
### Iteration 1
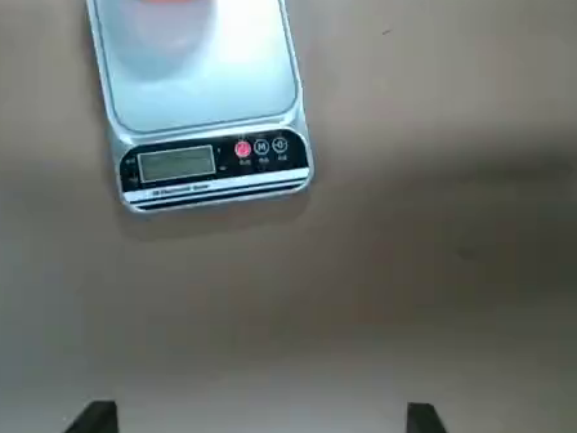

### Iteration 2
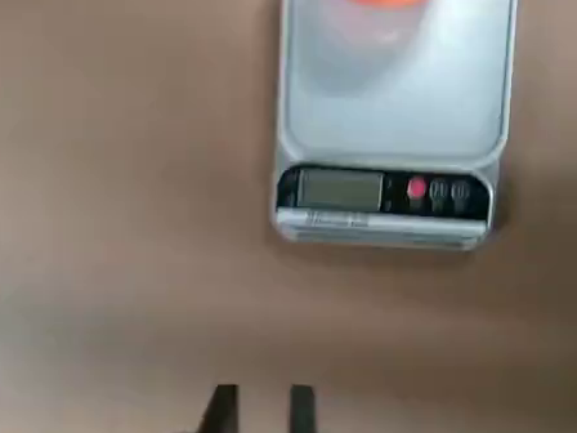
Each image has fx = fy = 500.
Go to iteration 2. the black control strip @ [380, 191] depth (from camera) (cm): 33
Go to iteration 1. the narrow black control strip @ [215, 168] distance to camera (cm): 38
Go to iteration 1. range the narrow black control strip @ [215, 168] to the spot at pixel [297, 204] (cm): 7
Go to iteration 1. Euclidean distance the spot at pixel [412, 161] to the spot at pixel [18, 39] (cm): 33
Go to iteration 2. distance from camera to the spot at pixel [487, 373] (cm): 36
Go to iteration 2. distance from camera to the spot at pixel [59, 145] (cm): 36
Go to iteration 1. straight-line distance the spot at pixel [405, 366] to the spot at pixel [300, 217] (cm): 15
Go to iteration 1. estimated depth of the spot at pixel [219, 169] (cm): 38
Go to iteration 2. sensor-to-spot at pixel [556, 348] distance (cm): 35
